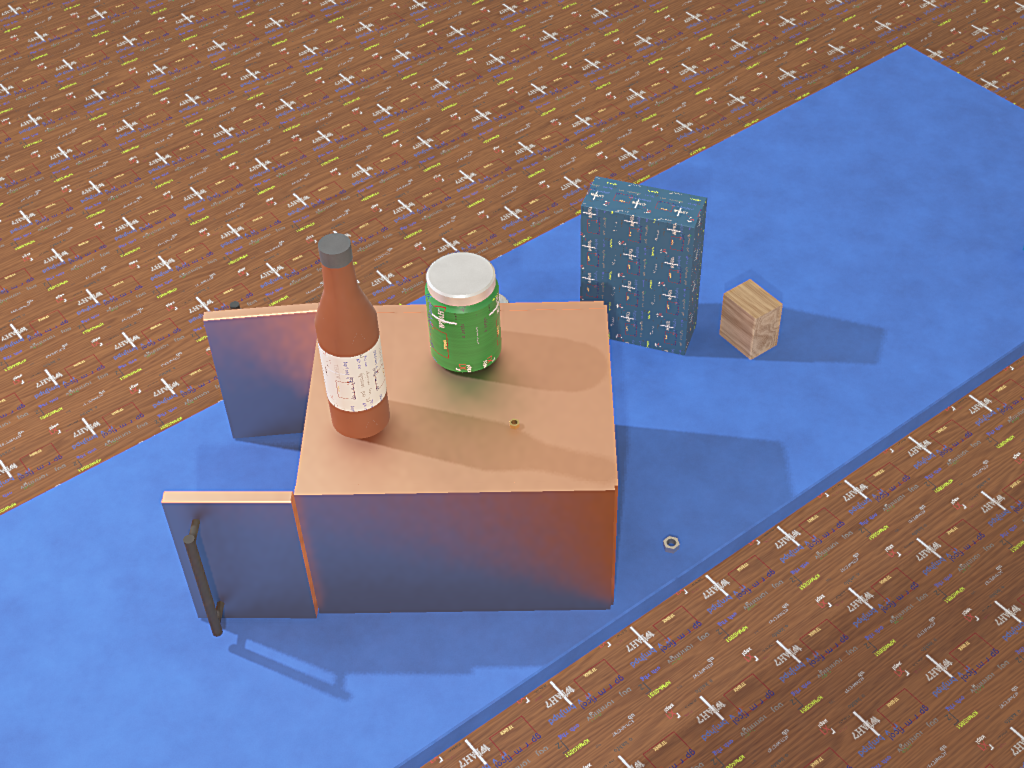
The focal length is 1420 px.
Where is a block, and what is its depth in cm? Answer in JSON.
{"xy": [750, 319], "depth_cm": 173.9}
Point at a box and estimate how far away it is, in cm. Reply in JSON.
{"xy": [643, 261], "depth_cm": 170.1}
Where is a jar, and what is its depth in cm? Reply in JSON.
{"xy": [463, 312], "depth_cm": 143.0}
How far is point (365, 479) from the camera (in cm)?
139.9
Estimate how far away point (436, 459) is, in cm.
141.4
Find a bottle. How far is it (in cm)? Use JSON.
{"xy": [349, 345], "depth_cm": 134.4}
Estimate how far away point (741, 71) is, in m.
3.607
